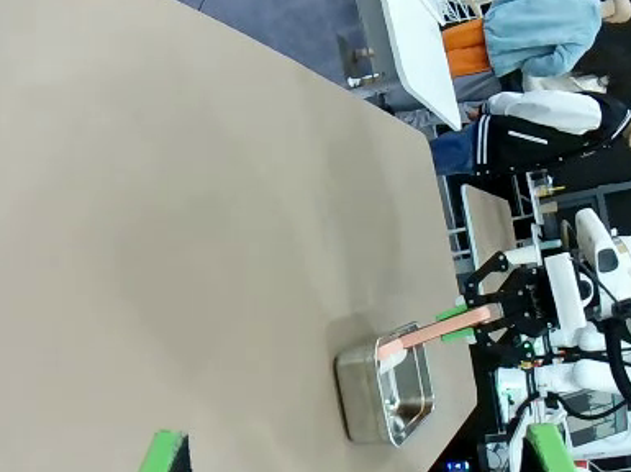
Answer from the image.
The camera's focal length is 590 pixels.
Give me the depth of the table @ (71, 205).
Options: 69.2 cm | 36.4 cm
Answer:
36.4 cm
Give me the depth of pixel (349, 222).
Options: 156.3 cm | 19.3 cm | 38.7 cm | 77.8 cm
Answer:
77.8 cm
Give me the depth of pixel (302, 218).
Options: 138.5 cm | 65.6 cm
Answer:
65.6 cm
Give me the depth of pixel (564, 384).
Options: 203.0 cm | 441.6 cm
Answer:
203.0 cm
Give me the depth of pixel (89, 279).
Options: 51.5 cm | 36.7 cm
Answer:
36.7 cm
